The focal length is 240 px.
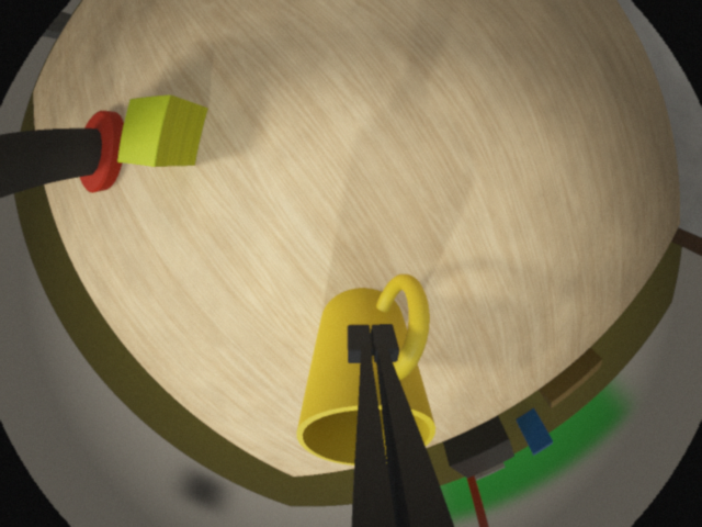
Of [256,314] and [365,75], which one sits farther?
[256,314]

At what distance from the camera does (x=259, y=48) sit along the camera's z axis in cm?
12.1

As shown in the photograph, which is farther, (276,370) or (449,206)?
(276,370)

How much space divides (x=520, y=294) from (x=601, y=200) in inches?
6.04

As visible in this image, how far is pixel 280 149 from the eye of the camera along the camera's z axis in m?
0.15

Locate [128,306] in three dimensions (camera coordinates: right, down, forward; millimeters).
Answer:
(-280, 55, 205)

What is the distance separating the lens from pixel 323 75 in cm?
13.1

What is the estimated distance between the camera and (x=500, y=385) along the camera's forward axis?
0.772 feet

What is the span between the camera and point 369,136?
0.15 m

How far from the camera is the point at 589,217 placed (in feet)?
0.52

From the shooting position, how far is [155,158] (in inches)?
4.17

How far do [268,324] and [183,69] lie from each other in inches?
9.71

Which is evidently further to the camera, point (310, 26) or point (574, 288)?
point (574, 288)

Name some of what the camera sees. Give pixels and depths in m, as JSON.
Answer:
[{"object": "cube", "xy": [161, 132], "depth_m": 0.101}, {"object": "mug", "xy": [343, 378], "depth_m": 0.101}]

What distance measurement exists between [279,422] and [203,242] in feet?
0.81

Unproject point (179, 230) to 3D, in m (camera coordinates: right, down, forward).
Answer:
(-0.152, -0.030, 0.172)

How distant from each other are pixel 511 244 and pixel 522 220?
0.02 meters

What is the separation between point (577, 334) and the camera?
211 millimetres
